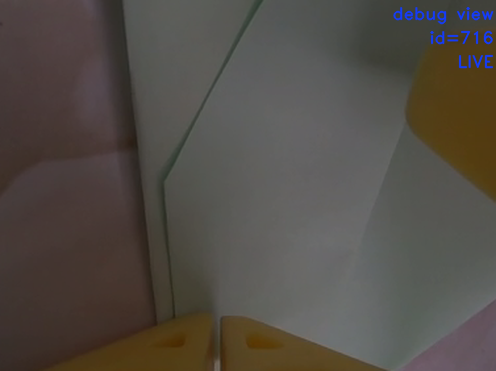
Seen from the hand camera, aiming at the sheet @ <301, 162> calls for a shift up.
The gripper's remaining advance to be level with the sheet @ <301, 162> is two centimetres.
